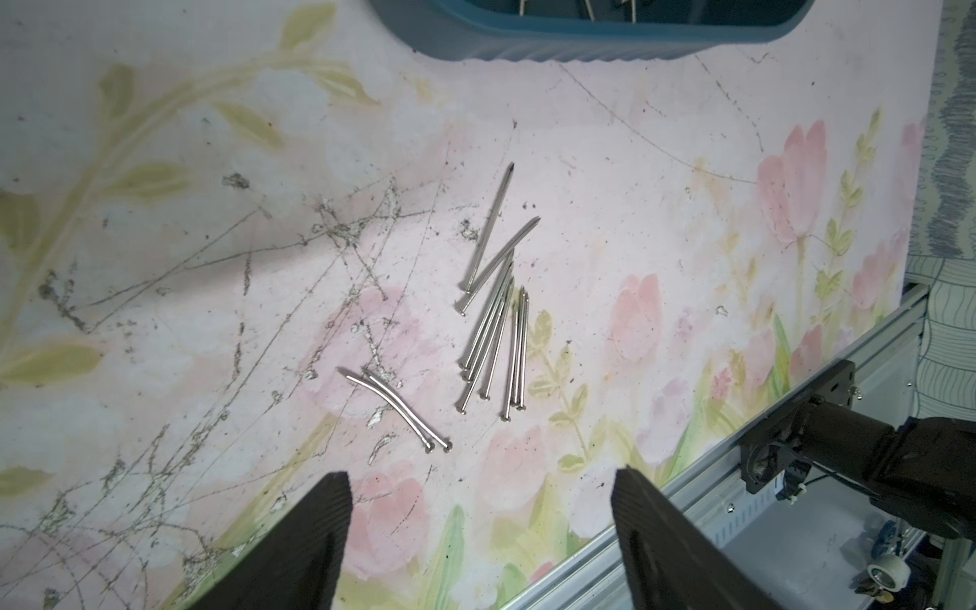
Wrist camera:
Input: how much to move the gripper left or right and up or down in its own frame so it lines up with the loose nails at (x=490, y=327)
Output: 0.6 cm right, then 2.4 cm down
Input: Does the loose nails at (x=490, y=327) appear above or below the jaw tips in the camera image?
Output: Above
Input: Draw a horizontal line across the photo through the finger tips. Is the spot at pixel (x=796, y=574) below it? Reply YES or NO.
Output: YES
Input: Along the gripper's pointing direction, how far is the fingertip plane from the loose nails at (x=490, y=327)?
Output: Around 12.1 cm
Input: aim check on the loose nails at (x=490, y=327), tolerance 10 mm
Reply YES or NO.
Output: NO
